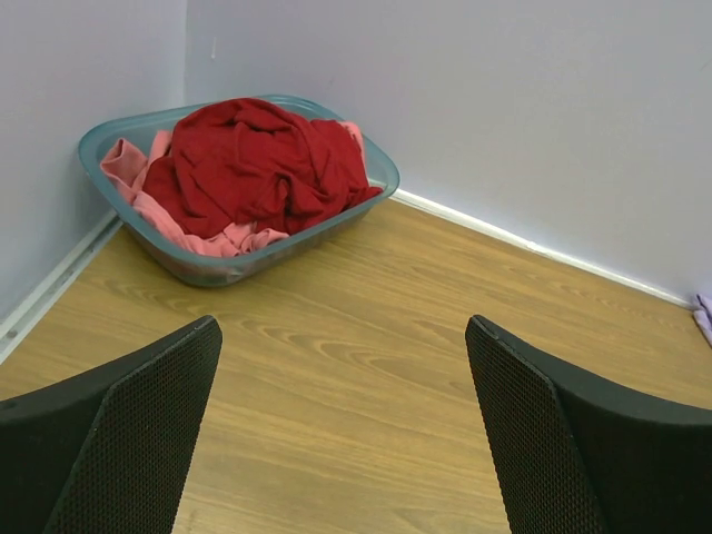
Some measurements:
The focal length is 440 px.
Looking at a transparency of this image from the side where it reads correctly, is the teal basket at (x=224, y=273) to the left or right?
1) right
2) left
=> 2)
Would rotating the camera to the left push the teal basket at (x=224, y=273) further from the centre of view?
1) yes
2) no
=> 2)
